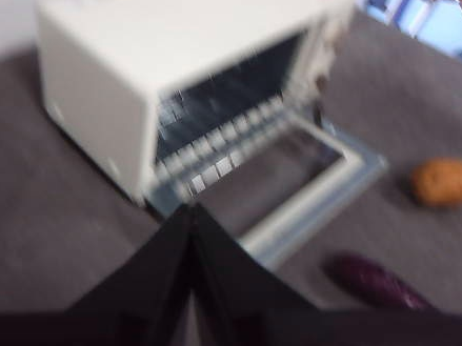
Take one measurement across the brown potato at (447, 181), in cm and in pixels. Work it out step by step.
True size ≈ 6.4 cm
Opposite edges: (447, 158), (447, 206)
Apparent size = 206 - 158 = 48 px
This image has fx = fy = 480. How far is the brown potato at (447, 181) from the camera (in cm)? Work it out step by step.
Depth = focal length * true size / apparent size = 480 * 6.4 / 48 = 64.0 cm
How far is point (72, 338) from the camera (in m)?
0.05
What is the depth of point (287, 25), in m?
0.55
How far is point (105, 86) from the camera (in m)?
0.49
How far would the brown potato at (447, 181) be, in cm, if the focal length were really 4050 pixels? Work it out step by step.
Depth = focal length * true size / apparent size = 4050 * 6.4 / 48 = 540.0 cm
